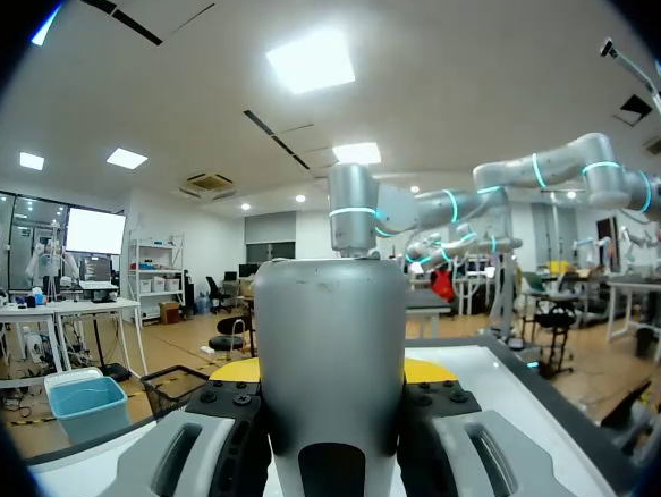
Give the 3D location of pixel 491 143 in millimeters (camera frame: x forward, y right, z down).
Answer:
(2505, 2173, -1460)

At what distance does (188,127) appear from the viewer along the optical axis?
7.179 ft

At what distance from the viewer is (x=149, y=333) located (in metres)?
2.738

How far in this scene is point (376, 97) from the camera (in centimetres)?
198.9

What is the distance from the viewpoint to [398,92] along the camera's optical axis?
74.38 inches

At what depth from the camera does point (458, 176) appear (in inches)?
142.64

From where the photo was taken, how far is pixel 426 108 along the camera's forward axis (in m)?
2.075

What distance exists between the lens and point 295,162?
3457 millimetres

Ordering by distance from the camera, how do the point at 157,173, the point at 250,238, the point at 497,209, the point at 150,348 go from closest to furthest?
the point at 497,209, the point at 150,348, the point at 157,173, the point at 250,238

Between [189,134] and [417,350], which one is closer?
[417,350]

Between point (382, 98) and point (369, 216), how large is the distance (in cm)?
213.2

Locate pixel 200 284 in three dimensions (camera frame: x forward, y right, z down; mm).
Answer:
(4871, -2983, 791)

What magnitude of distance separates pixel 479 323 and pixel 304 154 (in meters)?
3.746

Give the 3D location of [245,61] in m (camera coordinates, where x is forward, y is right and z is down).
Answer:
(1.427, -0.703, -1.528)

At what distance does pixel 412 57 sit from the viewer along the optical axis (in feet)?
4.594

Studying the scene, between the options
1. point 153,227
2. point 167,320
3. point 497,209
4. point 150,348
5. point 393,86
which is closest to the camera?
point 497,209

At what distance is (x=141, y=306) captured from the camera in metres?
3.317

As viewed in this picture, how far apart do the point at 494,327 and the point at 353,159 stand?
287.1 cm

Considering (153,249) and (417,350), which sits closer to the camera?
(417,350)

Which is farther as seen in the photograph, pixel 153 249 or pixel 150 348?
pixel 153 249

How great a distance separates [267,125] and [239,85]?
73.1 cm

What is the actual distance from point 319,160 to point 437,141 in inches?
67.57

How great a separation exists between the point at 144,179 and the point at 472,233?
483.3 cm
